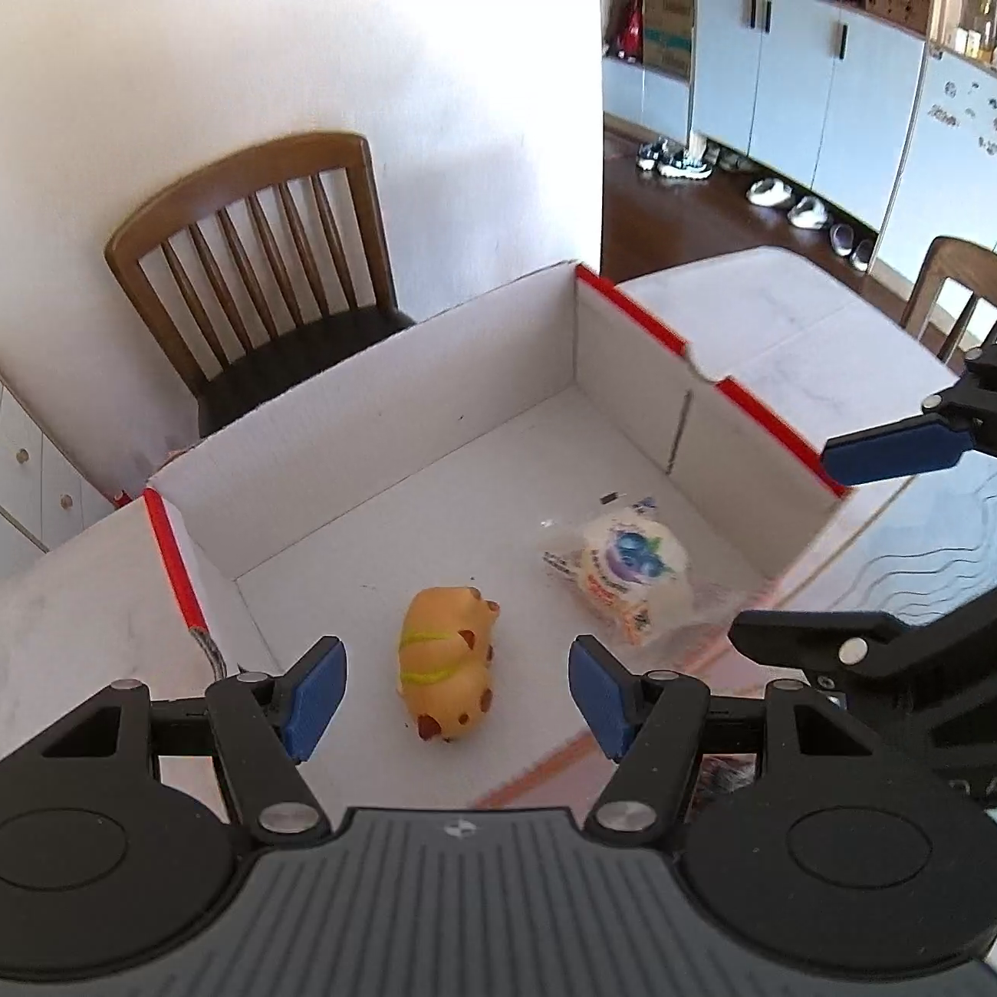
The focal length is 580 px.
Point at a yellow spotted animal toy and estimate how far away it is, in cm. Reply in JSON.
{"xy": [449, 666], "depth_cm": 26.2}
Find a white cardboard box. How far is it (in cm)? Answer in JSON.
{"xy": [386, 429], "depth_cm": 33.4}
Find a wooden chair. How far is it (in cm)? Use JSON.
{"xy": [234, 183], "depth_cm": 75.4}
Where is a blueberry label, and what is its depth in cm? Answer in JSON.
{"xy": [633, 571], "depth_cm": 27.4}
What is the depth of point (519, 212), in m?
1.106
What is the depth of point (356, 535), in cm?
35.9
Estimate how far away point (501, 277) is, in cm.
122.1
